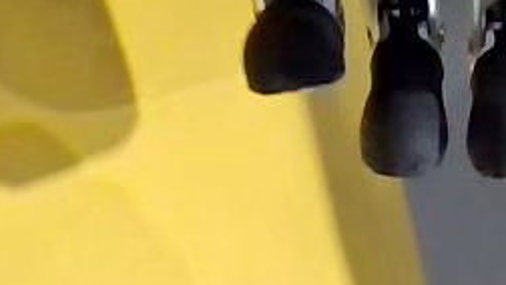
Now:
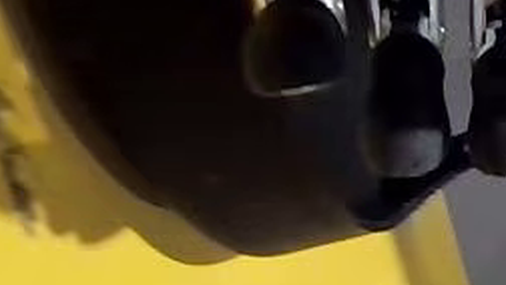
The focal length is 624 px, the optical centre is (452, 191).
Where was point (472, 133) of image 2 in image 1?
on the gripper
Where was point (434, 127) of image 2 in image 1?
on the gripper
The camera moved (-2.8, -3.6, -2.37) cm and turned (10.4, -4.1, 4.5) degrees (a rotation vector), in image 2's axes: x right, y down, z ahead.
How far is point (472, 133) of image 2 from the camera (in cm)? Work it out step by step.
Same point in image 1: it moves with the camera, so can't triangulate
Depth by eye ≈ 9.9 cm
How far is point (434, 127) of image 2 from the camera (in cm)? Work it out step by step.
Same point in image 1: it moves with the camera, so can't triangulate
Depth by eye ≈ 9.3 cm
